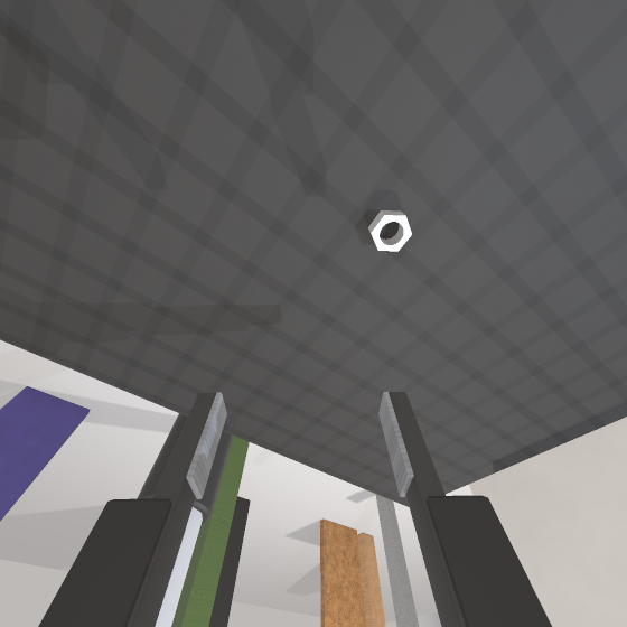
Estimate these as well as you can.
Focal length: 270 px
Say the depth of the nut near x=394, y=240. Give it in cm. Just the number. 15.2
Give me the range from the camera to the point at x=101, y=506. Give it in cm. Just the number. 188.7
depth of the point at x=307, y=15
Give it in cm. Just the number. 10.7
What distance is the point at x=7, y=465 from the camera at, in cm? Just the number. 100.5
